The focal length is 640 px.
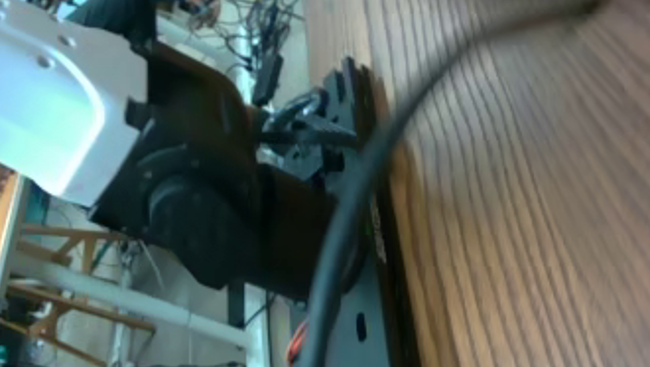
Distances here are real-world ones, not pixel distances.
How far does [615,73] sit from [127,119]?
0.698 ft

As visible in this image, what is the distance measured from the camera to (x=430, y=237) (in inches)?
13.67

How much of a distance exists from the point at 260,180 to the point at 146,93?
76 mm

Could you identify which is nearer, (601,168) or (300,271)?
(601,168)

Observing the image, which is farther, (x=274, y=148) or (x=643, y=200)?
(x=274, y=148)

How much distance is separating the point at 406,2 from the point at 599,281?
10.07 inches

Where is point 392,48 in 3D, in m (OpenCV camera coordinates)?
(0.044, -0.090, 0.448)

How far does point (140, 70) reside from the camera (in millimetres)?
266

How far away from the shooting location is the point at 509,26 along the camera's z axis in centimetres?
36.8

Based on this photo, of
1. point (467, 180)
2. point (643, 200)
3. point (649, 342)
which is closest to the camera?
point (649, 342)

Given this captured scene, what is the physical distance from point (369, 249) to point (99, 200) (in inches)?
5.56

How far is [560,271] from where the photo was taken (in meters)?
0.281

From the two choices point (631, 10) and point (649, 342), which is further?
point (631, 10)

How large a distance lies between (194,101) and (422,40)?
0.652 ft

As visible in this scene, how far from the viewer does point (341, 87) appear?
0.444 metres

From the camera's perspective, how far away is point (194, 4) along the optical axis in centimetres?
348.4

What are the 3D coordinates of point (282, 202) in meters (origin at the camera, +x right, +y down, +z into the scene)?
(-0.021, 0.009, 0.314)

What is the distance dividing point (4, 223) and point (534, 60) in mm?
1264

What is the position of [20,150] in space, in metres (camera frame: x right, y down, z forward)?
(-0.126, -0.014, 0.253)

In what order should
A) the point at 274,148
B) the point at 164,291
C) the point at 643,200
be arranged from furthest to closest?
1. the point at 164,291
2. the point at 274,148
3. the point at 643,200

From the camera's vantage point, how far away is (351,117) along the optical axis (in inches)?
16.03

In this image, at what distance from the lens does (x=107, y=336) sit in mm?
2509

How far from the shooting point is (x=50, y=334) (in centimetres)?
232.6
